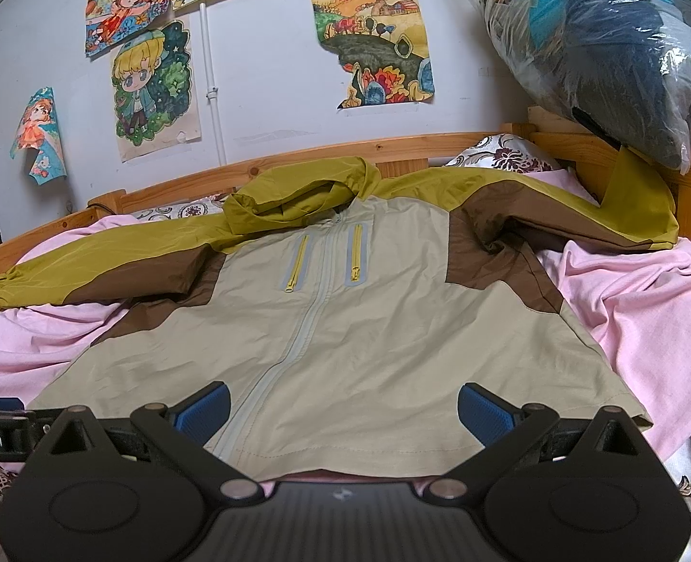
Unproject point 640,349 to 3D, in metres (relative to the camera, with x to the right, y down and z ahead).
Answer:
(0.248, 0.054, 0.218)

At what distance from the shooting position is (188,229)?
2.078ft

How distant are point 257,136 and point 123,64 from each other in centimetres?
48.8

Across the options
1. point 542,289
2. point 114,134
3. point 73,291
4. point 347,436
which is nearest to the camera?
point 347,436

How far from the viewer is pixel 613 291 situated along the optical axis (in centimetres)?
26.7

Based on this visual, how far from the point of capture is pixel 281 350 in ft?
1.205

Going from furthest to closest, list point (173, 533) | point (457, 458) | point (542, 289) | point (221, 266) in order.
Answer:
point (221, 266) > point (542, 289) > point (457, 458) > point (173, 533)

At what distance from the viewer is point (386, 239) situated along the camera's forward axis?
0.564m

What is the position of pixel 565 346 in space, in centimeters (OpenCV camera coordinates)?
(17.5, 5.0, 24.1)

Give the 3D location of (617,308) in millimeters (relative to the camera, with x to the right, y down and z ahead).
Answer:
(248, 22, 254)

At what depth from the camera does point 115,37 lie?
2.225 feet

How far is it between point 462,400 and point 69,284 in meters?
0.573

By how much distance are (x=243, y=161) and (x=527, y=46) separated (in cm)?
69.4

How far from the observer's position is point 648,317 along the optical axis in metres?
0.230

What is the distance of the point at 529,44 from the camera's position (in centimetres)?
44.2

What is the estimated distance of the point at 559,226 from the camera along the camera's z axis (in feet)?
1.188

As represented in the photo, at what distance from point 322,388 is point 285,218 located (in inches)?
17.61

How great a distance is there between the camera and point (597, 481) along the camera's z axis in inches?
1.81

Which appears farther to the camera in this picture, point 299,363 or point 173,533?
point 299,363

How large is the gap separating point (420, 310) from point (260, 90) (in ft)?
2.273

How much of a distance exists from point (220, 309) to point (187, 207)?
0.368 m

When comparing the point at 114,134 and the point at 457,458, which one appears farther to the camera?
the point at 114,134

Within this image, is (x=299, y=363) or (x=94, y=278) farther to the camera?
(x=94, y=278)
